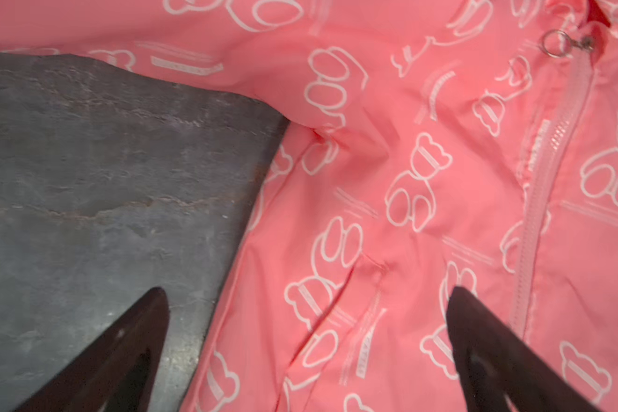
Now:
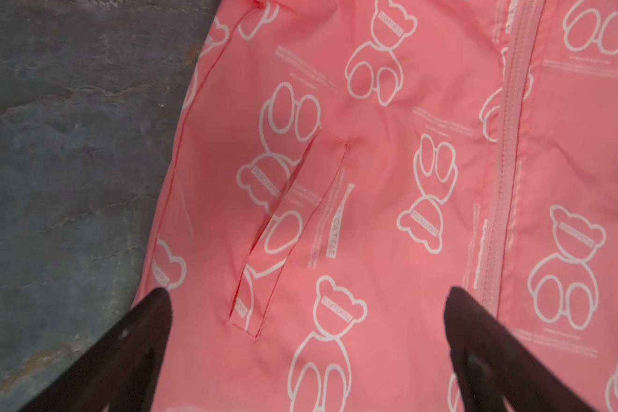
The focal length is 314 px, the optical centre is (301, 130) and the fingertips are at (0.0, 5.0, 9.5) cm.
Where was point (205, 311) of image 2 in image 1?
out of view
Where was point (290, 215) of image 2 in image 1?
[328, 334]
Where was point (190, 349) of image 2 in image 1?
out of view
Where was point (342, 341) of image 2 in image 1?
out of view
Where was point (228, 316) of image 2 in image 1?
out of view
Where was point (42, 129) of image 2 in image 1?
[124, 232]
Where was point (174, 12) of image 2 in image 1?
[245, 134]
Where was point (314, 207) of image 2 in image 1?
[349, 328]
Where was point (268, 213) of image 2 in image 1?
[309, 330]
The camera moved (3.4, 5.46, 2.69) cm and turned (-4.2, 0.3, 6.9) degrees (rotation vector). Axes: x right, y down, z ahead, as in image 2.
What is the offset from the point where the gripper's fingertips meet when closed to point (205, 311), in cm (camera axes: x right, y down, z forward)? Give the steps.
In image 1: out of view, so can't triangulate
Estimated depth ≈ 15.6 cm
Right of the camera ≈ -4.7 cm
Down from the camera ≈ 8.5 cm
From the fingertips = (right, down, depth) − fingertips = (-4.7, 8.5, 15.6) − (0.0, 5.0, 9.5) = (-4.7, 3.5, 6.1) cm
Would the fingertips close on that exact spot? no
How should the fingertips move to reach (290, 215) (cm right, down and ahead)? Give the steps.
In image 1: (328, 334)
Lens distortion: small, but non-square pixels can throw off triangulation
Estimated depth ≈ 17.0 cm
Right of the camera ≈ -0.6 cm
Down from the camera ≈ 4.3 cm
From the fingertips = (right, down, depth) − fingertips = (-0.6, 4.3, 17.0) − (0.0, 5.0, 9.5) = (-0.6, -0.7, 7.5) cm
Would the fingertips close on that exact spot? no
